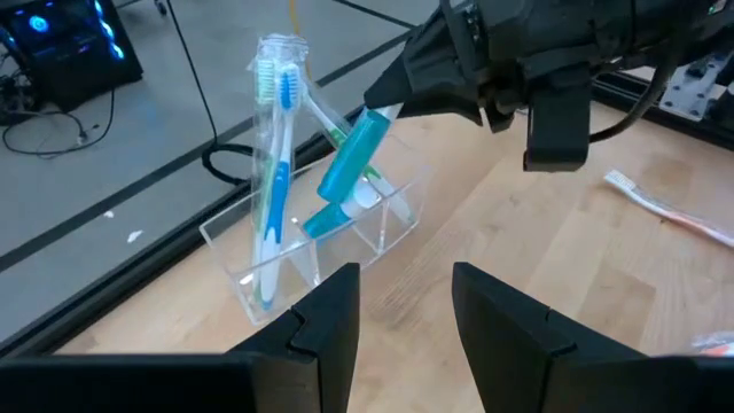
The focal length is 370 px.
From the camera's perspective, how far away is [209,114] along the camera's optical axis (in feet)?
5.969

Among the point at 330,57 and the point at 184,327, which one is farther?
the point at 330,57

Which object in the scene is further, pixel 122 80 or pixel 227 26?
pixel 227 26

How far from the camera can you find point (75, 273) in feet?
4.044

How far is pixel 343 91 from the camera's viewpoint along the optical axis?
80.67 inches

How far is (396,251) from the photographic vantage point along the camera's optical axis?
34.7cm

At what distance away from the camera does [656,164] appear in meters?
0.443

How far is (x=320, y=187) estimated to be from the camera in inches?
10.56

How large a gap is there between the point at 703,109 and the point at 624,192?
0.209 meters

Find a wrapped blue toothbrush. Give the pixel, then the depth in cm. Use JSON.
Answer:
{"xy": [275, 172], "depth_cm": 24.1}

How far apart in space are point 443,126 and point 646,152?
0.254m

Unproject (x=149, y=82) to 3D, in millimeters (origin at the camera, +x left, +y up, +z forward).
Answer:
(1211, 704, 2021)

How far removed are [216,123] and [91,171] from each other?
0.559 meters

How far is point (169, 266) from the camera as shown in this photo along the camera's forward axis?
32.3 centimetres

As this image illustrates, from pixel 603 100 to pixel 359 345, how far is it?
49.0cm

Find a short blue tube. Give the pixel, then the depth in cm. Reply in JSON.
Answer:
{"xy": [333, 218], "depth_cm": 27.6}

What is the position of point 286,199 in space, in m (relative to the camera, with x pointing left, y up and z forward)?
(0.057, 0.008, 0.254)

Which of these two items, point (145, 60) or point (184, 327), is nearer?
point (184, 327)

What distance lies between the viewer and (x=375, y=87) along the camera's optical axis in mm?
244
